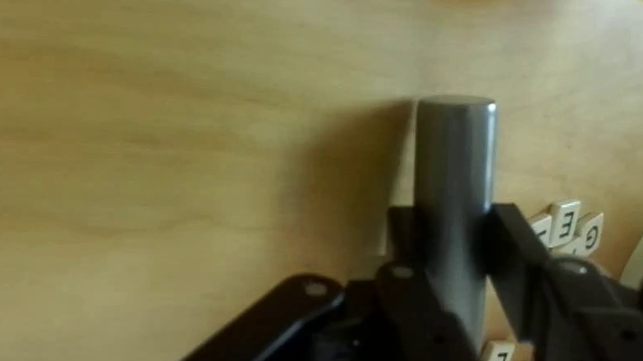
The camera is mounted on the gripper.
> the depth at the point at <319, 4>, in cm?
Roughly 13.6 cm from the viewpoint.
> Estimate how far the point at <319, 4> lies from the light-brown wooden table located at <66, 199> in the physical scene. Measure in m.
Around 0.068 m.
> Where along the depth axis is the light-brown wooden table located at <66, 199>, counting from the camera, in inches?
The depth is 4.5 in.
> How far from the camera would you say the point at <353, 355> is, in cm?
It's about 12.1 cm away.
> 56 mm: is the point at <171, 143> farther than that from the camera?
yes
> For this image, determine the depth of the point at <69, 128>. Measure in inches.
Around 4.3 in.
